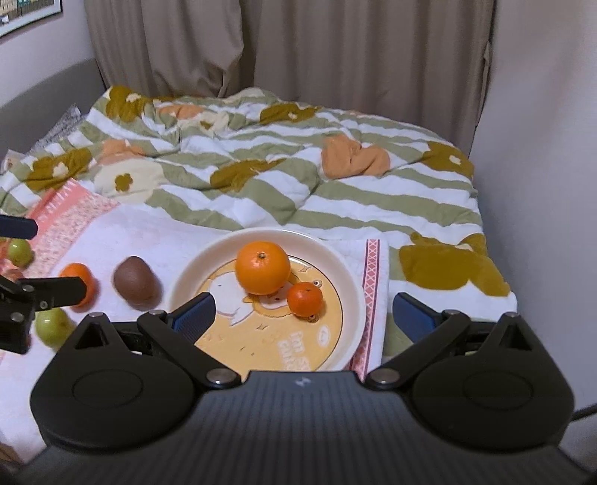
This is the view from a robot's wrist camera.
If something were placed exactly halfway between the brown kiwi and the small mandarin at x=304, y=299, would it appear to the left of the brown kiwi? No
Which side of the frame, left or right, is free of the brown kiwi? Right
